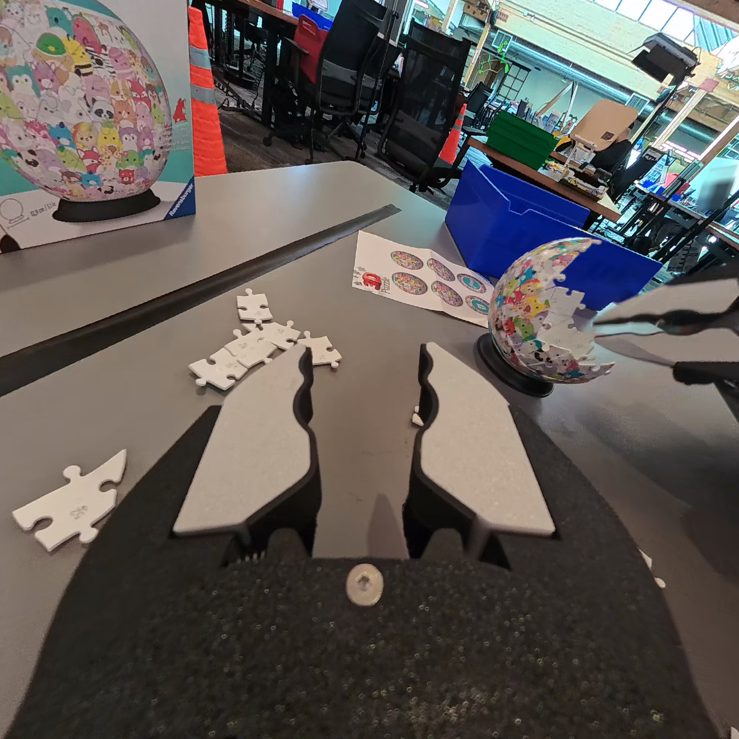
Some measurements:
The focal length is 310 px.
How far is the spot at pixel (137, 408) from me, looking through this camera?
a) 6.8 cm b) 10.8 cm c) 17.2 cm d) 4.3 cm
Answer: c
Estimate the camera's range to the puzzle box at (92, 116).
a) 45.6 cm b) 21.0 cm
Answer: b
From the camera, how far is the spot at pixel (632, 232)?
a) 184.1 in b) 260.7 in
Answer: a
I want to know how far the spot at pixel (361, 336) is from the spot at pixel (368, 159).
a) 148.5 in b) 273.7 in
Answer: a
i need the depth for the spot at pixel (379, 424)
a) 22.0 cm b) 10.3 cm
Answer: a
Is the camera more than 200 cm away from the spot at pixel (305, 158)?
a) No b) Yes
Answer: b
